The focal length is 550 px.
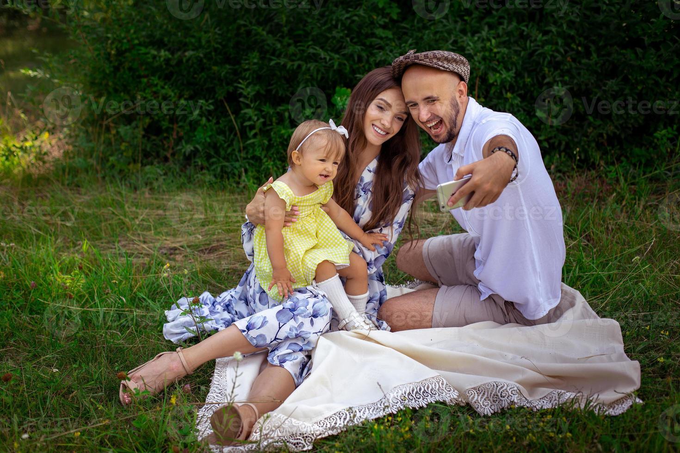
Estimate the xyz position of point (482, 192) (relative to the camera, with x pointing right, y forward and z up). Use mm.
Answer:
(554, 2139, 130)

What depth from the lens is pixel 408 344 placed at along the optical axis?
2.69 meters

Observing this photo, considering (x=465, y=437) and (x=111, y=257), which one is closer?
(x=465, y=437)

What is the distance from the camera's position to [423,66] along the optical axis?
9.05 ft

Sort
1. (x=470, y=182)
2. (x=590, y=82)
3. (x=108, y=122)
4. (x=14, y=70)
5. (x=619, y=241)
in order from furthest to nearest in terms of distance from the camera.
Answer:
(x=14, y=70) → (x=108, y=122) → (x=590, y=82) → (x=619, y=241) → (x=470, y=182)

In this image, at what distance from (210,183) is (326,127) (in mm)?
2704

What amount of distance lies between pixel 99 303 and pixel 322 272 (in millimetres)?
1473

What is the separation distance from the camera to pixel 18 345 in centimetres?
301

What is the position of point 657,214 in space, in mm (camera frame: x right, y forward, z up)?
(2299, 3988, 85)

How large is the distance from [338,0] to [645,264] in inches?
126

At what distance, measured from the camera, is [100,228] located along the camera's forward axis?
441 centimetres

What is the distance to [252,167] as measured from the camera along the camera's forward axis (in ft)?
16.9

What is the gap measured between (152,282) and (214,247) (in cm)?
70

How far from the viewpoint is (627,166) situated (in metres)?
4.62

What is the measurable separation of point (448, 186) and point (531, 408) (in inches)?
41.7

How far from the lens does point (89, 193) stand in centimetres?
502

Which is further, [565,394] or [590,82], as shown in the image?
[590,82]

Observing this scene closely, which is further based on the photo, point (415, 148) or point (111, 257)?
point (111, 257)

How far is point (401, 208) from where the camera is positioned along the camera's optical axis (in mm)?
3127

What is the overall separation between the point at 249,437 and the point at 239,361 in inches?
21.5

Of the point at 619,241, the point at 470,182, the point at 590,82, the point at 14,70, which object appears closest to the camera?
the point at 470,182

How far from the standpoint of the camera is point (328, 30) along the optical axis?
15.6 feet

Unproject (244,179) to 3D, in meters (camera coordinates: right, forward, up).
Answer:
(-0.87, 5.03, 0.43)
